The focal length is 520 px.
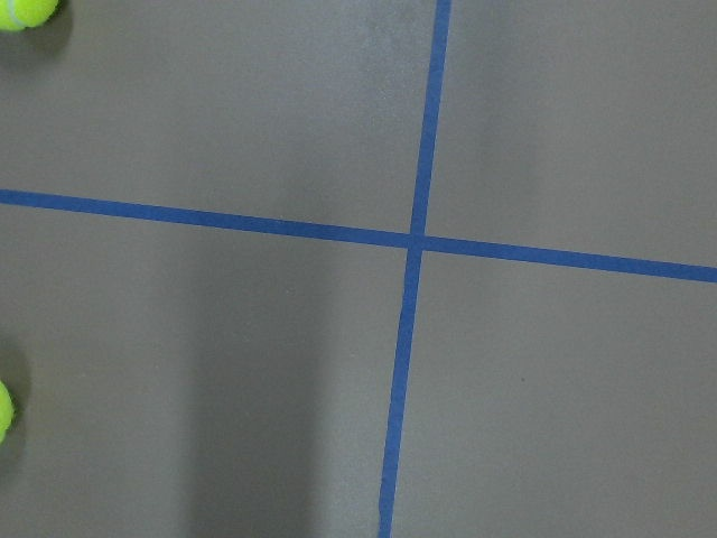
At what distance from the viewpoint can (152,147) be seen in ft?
1.18

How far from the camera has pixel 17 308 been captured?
0.36 m

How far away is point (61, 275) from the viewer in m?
0.36

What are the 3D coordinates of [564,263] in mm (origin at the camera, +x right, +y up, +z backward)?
(141, 2, -354)

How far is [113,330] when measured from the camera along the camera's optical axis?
0.36m

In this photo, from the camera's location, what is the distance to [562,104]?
0.35 metres

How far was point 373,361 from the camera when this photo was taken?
35.5cm

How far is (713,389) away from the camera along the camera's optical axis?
1.151 ft

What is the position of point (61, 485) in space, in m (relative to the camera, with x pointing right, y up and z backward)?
(-0.207, -0.152, -0.357)

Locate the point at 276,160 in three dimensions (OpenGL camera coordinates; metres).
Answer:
(-0.057, 0.074, -0.358)

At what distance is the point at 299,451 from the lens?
35.5cm

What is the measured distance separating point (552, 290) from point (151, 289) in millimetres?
276

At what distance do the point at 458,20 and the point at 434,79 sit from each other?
0.04 meters

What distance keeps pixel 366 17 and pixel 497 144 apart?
12.7 cm

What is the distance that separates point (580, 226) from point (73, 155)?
0.35 meters

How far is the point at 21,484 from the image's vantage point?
0.36m

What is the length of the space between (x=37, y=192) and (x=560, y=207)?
0.36 meters

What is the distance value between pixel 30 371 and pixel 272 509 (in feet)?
0.64
